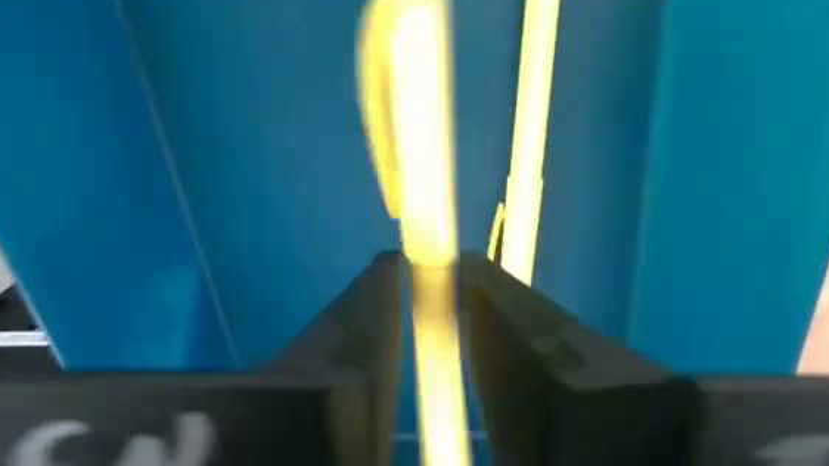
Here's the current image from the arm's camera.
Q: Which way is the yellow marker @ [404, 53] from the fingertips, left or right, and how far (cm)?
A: 0.8 to the left
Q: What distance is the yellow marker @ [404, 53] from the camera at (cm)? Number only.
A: 9.7
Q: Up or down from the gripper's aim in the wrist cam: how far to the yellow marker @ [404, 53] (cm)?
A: 4.9 up
